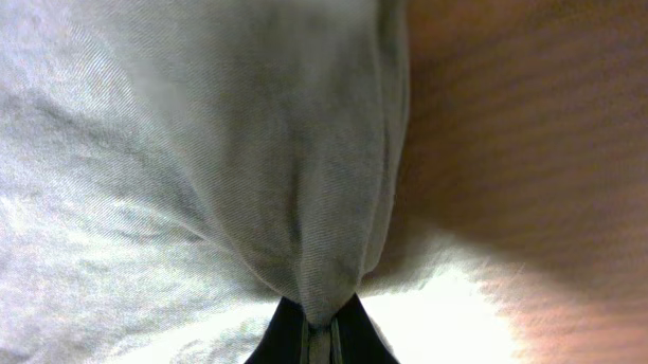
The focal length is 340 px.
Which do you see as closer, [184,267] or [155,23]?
[155,23]

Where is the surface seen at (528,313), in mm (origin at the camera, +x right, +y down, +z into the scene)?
(53, 34, 89)

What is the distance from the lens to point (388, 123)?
0.080 m

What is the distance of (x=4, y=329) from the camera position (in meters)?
0.131

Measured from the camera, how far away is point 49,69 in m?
0.089

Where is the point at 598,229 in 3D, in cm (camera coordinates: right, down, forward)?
(6.4, 1.1, 8.0)

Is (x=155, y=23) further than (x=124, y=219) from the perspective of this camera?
No

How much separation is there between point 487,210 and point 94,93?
0.344 feet

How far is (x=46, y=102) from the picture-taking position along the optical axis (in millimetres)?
92

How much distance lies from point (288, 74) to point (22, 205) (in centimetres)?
9.6

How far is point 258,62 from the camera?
0.262 ft

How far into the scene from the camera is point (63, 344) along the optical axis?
0.126 m

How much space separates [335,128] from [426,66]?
0.081ft

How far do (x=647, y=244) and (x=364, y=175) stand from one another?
66 millimetres

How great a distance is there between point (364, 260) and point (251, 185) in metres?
0.036

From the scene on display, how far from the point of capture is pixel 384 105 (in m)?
0.079

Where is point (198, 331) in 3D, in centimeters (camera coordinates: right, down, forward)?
(-4.1, 4.9, 11.1)

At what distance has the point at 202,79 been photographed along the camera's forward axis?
83 millimetres

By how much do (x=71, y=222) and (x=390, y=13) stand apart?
0.109 meters

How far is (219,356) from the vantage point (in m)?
0.115
